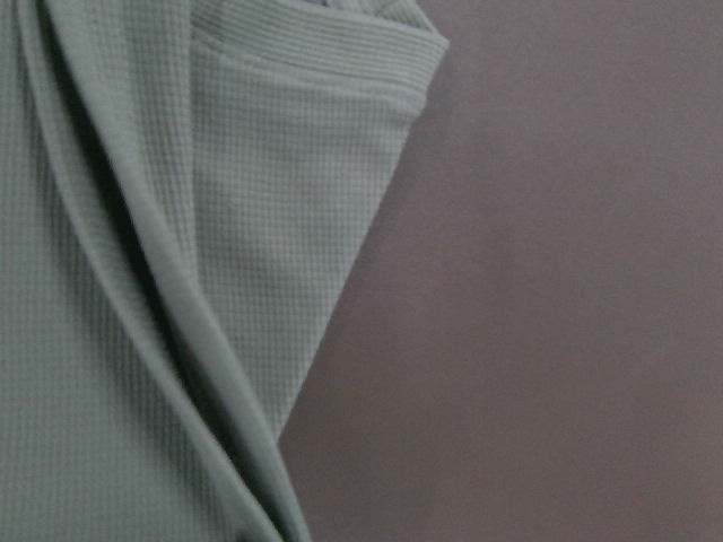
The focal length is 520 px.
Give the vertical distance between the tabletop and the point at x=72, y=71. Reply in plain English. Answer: The point at x=72, y=71 is 0.0 centimetres above the tabletop.
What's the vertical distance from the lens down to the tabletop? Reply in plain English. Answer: The lens's height over the tabletop is 15.4 centimetres.
